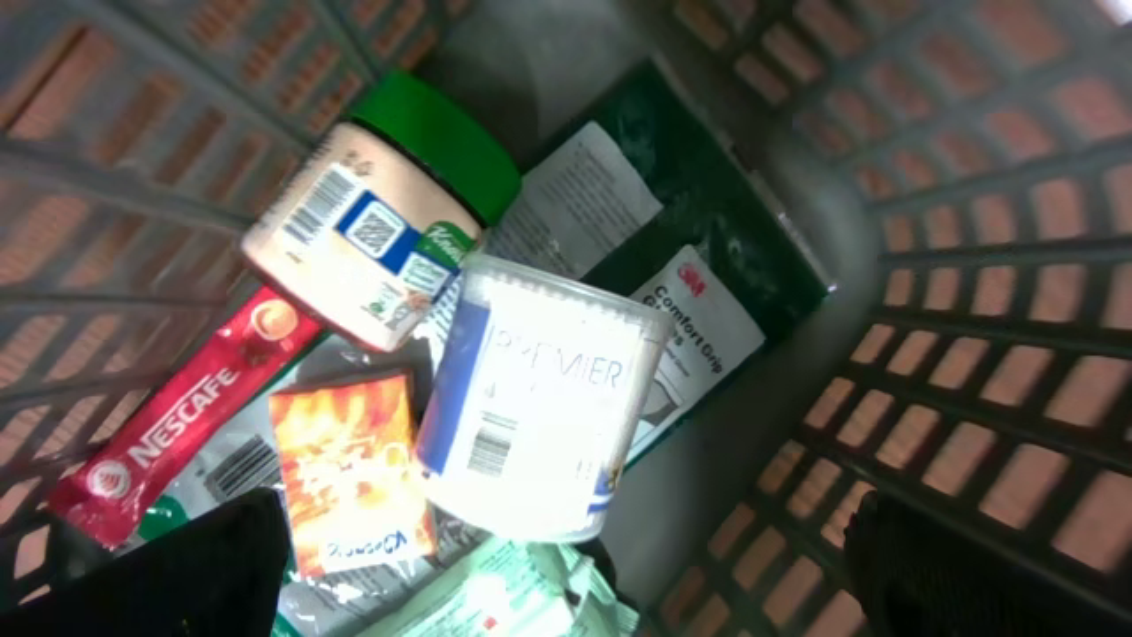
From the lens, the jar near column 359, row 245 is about 0.182 m away.
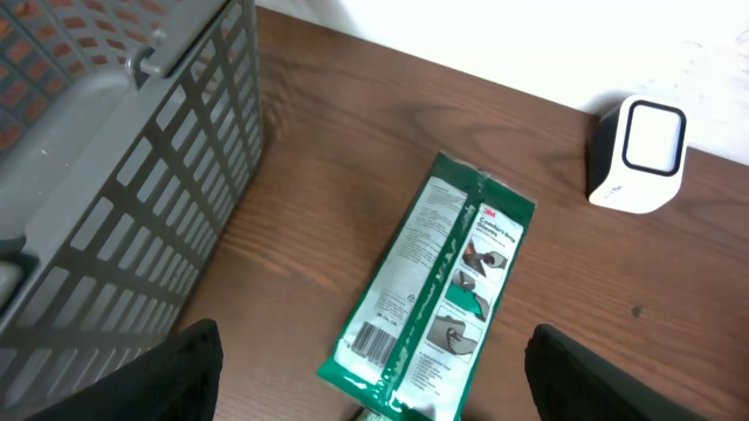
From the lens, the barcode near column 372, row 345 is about 0.363 m away.
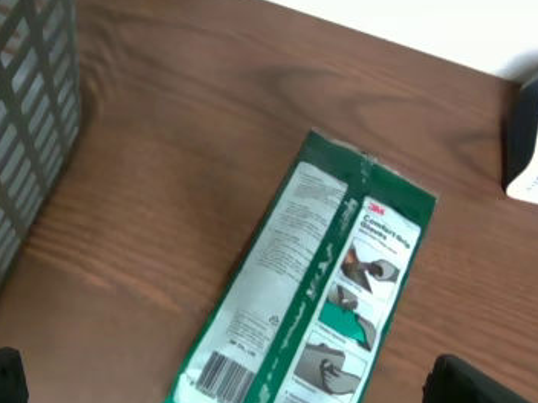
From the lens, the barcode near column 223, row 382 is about 0.363 m away.
